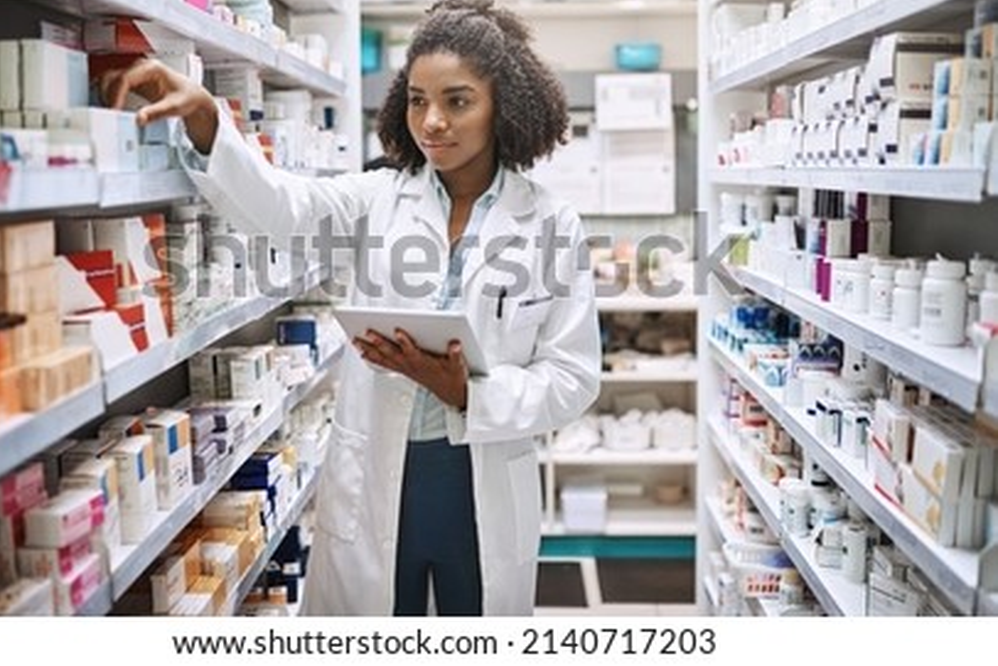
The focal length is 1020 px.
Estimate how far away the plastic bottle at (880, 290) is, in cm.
197.6
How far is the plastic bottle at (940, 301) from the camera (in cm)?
167.0
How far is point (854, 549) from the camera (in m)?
2.240
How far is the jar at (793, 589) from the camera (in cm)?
277.9
